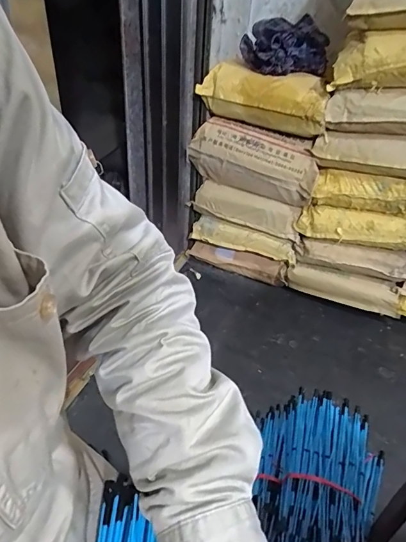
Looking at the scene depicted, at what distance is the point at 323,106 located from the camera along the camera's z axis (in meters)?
1.165

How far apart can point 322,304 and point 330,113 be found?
67.3 cm

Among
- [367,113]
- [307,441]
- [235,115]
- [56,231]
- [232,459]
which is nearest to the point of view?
[56,231]

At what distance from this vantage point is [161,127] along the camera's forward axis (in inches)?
54.36

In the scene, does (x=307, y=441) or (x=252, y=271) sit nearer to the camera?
(x=307, y=441)

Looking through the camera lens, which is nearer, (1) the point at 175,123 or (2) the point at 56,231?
(2) the point at 56,231

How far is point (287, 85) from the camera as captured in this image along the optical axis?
1209mm

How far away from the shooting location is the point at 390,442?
1052mm

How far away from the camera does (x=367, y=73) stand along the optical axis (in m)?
1.101

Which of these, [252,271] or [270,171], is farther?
[252,271]

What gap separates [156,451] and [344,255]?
1262 millimetres

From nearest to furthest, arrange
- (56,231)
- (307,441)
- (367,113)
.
(56,231)
(307,441)
(367,113)

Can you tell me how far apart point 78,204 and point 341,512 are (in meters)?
0.622

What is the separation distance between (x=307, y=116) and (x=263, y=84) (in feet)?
0.558

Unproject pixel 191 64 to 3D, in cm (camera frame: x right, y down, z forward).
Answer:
(-3.8, -66.8, 125.6)

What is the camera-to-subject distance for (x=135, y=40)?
1.266 m

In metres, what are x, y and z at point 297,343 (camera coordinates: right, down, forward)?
(0.324, 0.247, 1.334)

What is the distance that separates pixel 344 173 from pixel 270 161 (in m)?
0.246

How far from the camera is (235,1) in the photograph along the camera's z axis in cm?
136.7

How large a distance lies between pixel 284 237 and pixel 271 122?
40.7 cm

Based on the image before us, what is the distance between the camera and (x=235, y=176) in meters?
1.395

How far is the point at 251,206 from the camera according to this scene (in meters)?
1.428

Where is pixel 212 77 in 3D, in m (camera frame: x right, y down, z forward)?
(0.032, -0.624, 1.257)
